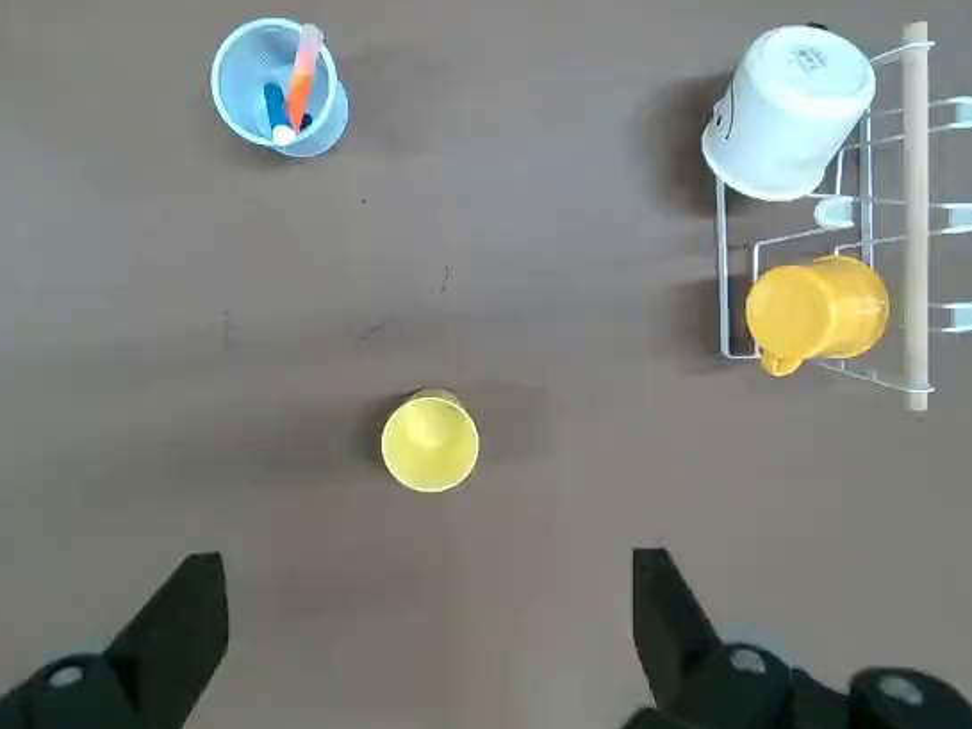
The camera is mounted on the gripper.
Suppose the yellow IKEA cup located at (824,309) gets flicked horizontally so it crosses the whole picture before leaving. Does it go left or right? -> Left
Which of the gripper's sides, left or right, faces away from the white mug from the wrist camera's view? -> Left
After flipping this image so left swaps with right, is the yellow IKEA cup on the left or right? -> Left
